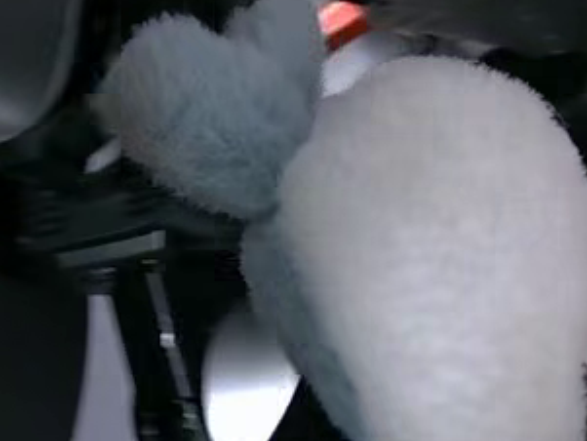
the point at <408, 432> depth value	6 centimeters.
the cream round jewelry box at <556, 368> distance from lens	Not visible.
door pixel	Not found.
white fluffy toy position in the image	<431, 340>
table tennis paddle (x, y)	Not found.
